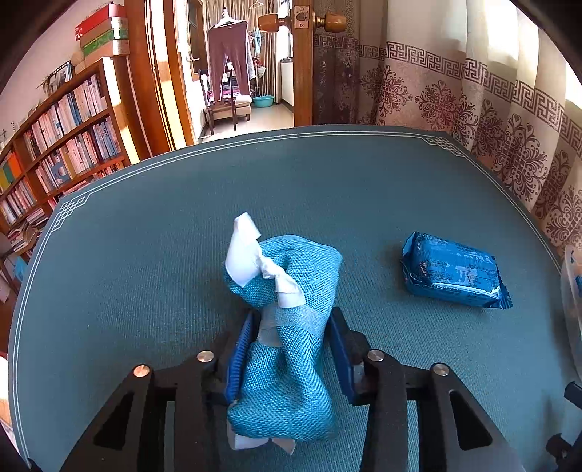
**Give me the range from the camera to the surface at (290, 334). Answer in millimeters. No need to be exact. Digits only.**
89

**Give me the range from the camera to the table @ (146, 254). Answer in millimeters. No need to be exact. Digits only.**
158

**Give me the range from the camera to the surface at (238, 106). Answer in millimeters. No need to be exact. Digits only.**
2426

